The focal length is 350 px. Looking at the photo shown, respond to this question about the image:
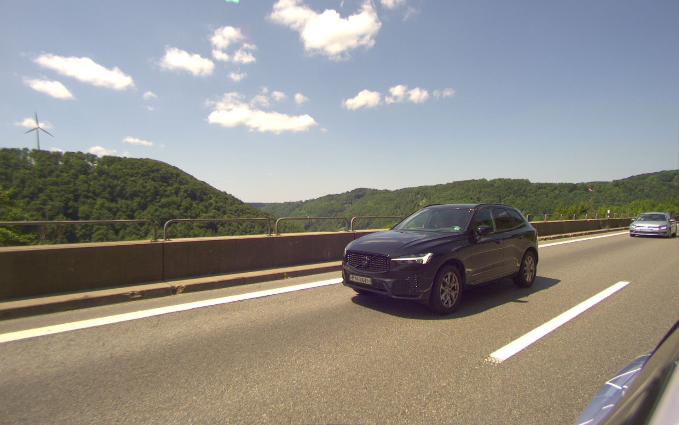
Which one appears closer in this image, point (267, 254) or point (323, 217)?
point (267, 254)

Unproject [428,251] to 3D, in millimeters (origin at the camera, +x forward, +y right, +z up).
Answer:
(5179, 1379, -611)

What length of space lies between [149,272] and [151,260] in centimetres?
20

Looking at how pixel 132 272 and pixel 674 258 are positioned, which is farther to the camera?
pixel 674 258

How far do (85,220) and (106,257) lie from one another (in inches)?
27.7

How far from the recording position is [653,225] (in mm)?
19929

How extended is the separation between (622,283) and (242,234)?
8.10m

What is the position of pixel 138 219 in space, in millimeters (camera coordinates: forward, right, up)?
(6552, -3661, -206)

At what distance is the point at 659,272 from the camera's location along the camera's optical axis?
8.35 m

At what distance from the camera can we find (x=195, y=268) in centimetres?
699

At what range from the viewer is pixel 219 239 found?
734cm

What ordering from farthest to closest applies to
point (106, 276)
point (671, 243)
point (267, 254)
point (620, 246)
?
point (671, 243) > point (620, 246) > point (267, 254) > point (106, 276)

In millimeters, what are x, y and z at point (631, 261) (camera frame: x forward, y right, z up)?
(10180, 8609, -1477)

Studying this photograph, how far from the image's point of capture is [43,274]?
548cm

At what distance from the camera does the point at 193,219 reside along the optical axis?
283 inches

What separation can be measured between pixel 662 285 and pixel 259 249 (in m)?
8.20

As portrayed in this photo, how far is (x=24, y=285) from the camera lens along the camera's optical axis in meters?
5.35

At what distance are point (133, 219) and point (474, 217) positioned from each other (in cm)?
613

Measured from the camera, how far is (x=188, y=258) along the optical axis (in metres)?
6.92

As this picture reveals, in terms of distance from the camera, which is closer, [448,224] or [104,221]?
[104,221]

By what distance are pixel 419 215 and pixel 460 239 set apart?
168cm

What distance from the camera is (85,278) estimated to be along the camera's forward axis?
19.1 feet

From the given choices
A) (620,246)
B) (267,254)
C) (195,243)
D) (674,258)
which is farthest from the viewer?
(620,246)
